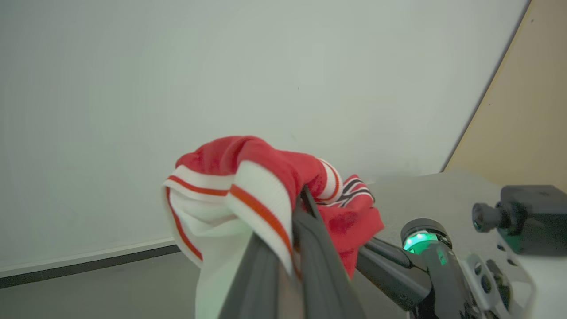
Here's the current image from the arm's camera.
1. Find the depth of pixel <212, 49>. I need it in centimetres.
52.5 centimetres
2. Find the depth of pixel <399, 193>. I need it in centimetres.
69.5 centimetres
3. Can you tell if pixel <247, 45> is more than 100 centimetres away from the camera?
Nope
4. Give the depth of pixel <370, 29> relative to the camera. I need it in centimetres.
71.3 centimetres
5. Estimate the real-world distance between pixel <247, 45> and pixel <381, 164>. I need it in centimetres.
88.2 centimetres
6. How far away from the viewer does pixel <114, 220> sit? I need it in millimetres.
592 millimetres
